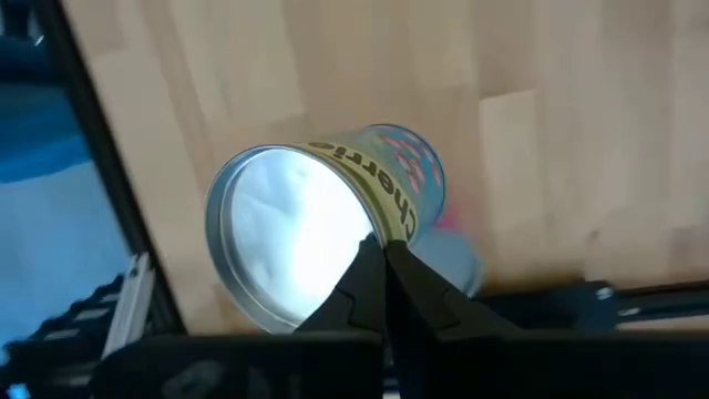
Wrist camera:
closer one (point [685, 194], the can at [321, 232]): can at [321, 232]
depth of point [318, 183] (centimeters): 12.3
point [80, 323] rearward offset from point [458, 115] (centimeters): 15.7
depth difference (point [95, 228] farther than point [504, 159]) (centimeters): 84.4
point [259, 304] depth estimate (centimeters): 13.9
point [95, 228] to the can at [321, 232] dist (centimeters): 130.7
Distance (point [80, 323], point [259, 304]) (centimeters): 45.7
